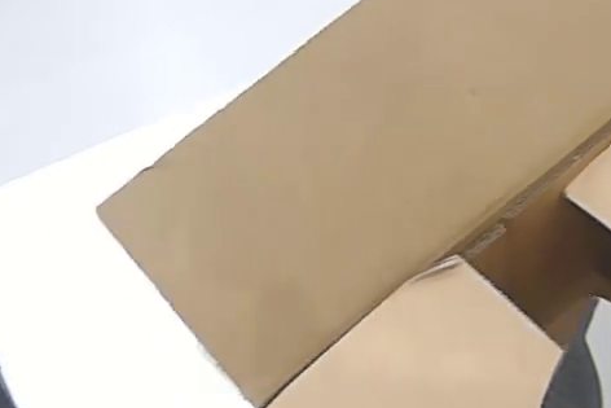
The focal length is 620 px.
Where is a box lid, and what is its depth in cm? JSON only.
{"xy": [554, 11], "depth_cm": 28.4}
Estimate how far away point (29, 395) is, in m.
0.500
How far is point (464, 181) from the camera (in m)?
0.285
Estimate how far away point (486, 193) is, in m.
0.288
